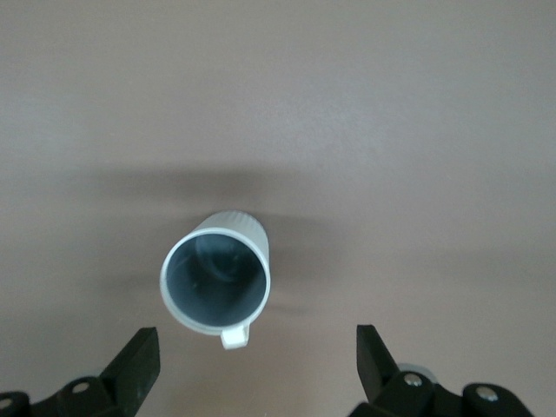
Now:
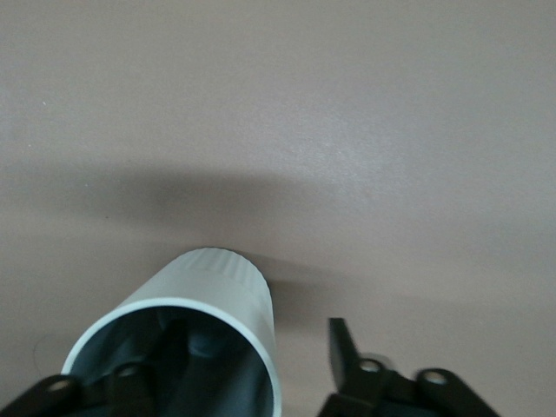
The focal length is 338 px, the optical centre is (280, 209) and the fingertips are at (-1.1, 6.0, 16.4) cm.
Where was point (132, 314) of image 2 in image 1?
[193, 239]
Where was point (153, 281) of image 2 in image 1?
[199, 227]
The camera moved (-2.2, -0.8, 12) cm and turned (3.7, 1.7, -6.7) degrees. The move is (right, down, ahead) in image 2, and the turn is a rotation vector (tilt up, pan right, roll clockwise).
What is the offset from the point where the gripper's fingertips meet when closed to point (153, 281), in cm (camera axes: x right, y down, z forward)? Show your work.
Same point in image 1: (199, 227)
Lens distortion: small
Corrected for the turn = (199, 227) rotated by (-3.7, -1.7, 6.7) degrees = (185, 239)
Parallax in y = 239 - 281 = -42 px
Pixels from centre = 239 - 209 = 30 px
Depth = (focal length * move down - pixels from centre * move ahead) / parallax = (338 * (-0.8) - 30 * 12) / (-42) = (-270.4 - 360) / (-42) = -630.4 / (-42) = 15.0 cm
Right of the camera = (x - centre x) * depth / focal length = (153 - 280) * 15.0 / 338 = -5.6 cm
Down from the camera = (y - centre y) * depth / focal length = (281 - 209) * 15.0 / 338 = 3.2 cm
From the fingertips = (right, down, depth) - fingertips = (-5.6, 3.2, 15.0) - (-1.1, 6.0, 16.4) = (-4.5, -2.8, -1.4) cm
If I closed now, would that point be between the fingertips? no
